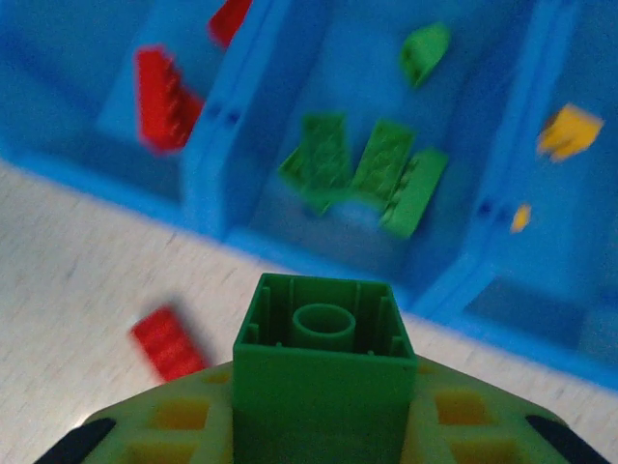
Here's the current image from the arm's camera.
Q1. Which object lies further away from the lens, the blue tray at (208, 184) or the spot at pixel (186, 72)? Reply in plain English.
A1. That would be the spot at pixel (186, 72).

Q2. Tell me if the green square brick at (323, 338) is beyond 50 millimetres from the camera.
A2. Yes

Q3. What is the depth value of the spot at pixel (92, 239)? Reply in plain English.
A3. I'd estimate 304 millimetres.

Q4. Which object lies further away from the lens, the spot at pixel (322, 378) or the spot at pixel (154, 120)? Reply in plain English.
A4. The farther one is the spot at pixel (154, 120).

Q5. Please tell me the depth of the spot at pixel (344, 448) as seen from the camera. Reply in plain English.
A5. About 68 millimetres from the camera.

